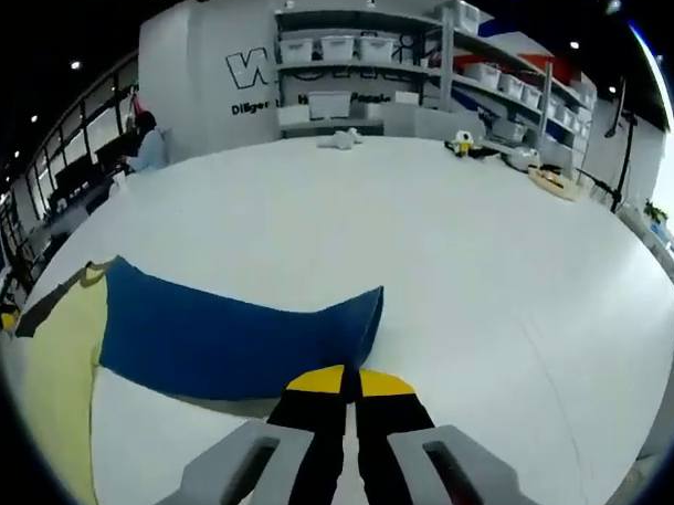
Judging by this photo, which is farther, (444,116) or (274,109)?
(274,109)

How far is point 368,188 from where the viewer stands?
0.440 meters

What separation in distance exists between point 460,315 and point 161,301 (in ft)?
1.086

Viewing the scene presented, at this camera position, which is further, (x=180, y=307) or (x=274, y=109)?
(x=274, y=109)

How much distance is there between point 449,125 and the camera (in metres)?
0.965

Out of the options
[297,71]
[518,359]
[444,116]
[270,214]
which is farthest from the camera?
[297,71]

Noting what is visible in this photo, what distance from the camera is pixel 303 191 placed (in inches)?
17.11

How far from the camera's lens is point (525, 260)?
0.261 m

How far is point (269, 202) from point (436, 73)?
2.132m

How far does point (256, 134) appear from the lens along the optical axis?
7.411 feet

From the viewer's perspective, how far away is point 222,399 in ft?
0.464

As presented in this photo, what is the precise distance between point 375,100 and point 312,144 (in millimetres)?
1941

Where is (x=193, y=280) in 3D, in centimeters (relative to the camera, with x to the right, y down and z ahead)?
(-17.8, 3.3, 25.1)

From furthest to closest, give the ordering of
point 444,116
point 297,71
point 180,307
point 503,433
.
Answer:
point 297,71 > point 444,116 > point 180,307 > point 503,433

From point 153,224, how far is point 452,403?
1.851 ft

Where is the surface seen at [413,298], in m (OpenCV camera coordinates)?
(0.077, 0.046, 0.222)

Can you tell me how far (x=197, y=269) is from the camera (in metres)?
0.267

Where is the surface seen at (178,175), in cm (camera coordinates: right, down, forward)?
(-56.7, -28.0, 66.5)

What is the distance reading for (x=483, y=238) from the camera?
1.000ft

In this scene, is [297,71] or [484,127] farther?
[297,71]

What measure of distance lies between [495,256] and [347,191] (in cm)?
27.9

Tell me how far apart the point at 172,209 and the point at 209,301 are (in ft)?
1.132

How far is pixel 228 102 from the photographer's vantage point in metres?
1.974
